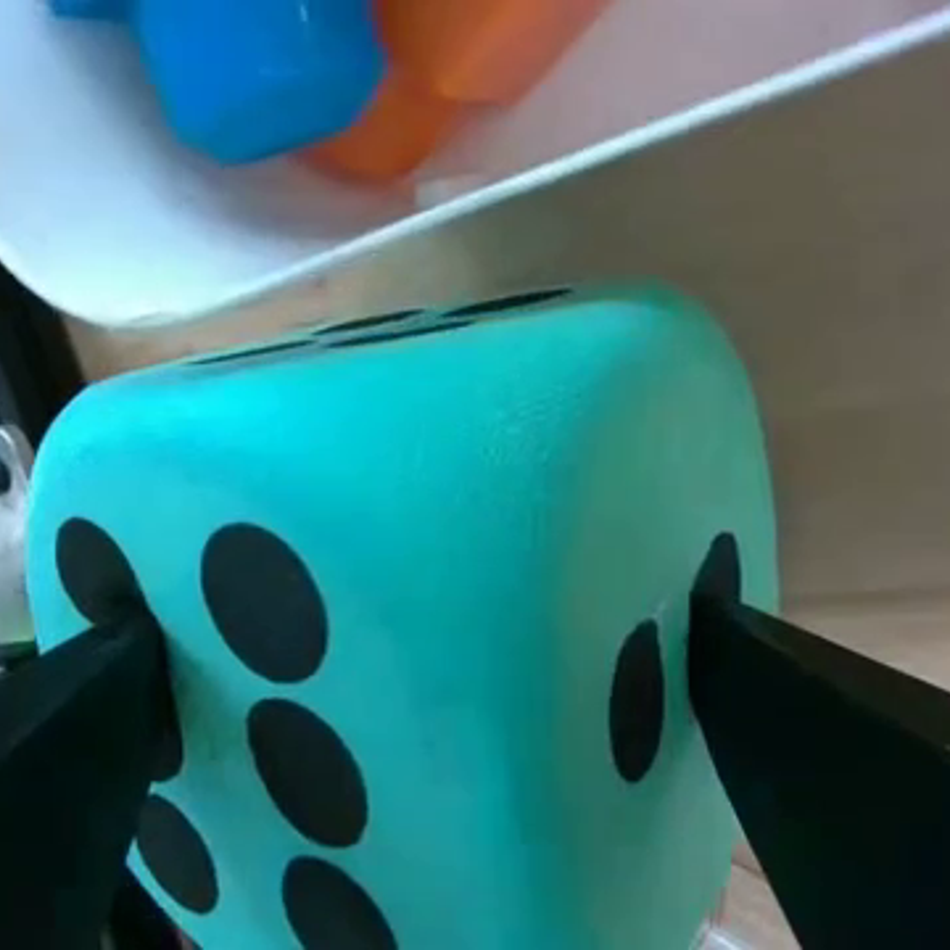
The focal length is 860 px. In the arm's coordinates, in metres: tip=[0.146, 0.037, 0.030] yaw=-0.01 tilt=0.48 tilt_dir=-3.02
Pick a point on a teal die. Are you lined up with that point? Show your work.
Teal die: at (405, 608)
Spot straight below the gripper: (437, 632)
Gap right in the image ~ 0.008 m, after correcting for the viewing angle (in raw pixels, the point is left of the landing spot)
Gap up in the image ~ 0.020 m
Image right, in the arm's axes = (cos(yaw), sin(yaw)) = (cos(-0.01), sin(-0.01)) = (1.000, -0.010)
Image up, in the arm's axes = (-sin(yaw), cos(yaw)) = (0.010, 1.000)
Move = gap right * image right + gap up * image up = 0.008 * (1.000, -0.010) + 0.020 * (0.010, 1.000) = (0.008, 0.020) m
Target = tip + move = (0.146, 0.037) + (0.008, 0.020) = (0.154, 0.057) m
Length of the move = sqrt(0.008**2 + 0.020**2) = 0.022 m
Lined up (within 0.02 m)? 0.022 >= 0.02, so no
